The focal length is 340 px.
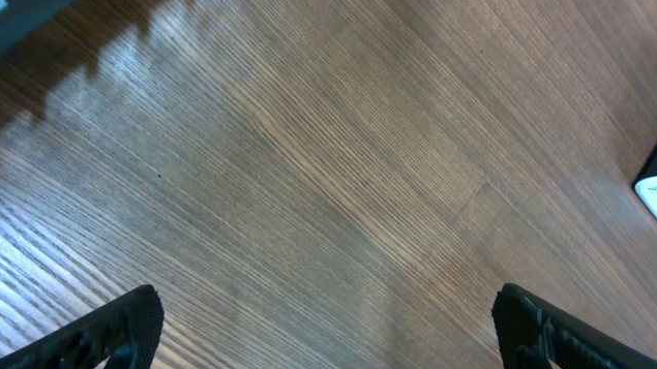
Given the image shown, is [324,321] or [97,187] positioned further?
[324,321]

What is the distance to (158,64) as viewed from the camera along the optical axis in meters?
0.200

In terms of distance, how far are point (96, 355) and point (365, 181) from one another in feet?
0.623

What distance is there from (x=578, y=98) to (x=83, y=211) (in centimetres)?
39.6

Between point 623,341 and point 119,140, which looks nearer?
point 119,140

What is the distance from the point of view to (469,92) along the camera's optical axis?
26.7 cm

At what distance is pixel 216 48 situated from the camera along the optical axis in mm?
210

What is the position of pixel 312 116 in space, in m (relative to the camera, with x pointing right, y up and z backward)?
(-0.011, 0.046, -0.229)

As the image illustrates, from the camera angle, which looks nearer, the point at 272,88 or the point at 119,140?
the point at 119,140

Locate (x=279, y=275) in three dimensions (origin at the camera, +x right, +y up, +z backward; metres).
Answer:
(-0.032, -0.060, -0.222)

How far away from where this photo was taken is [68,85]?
18.7 cm

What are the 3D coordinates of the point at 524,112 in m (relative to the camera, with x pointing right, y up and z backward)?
(0.167, 0.062, -0.284)

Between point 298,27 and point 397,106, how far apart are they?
89mm

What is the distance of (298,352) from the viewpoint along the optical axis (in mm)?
226

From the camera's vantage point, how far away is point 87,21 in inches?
7.44

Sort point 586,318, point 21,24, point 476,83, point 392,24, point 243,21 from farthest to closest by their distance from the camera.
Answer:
point 586,318 → point 476,83 → point 392,24 → point 243,21 → point 21,24

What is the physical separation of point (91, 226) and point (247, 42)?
0.144 metres

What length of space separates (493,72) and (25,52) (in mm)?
314

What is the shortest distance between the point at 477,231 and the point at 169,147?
0.234 metres

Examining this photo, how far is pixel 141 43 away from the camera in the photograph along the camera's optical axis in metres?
0.197

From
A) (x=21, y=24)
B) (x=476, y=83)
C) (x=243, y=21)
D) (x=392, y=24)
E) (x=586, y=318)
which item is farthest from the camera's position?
(x=586, y=318)

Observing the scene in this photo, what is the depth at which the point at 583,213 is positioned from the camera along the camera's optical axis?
0.305 metres

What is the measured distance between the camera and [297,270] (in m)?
0.226
